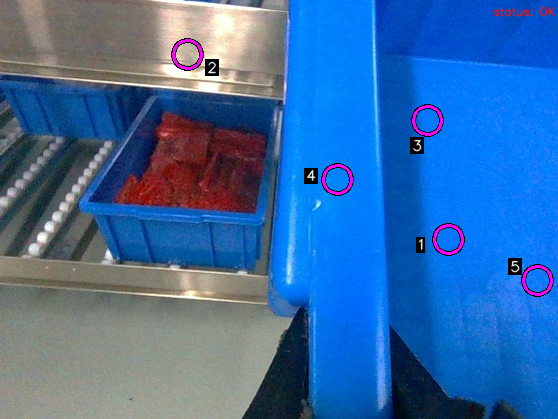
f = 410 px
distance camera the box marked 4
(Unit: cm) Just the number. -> 7.9
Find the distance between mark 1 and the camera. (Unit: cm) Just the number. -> 24.5
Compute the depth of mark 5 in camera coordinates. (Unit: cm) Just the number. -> 22.9
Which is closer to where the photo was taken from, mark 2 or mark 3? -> mark 3
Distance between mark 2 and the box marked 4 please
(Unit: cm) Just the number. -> 44.3
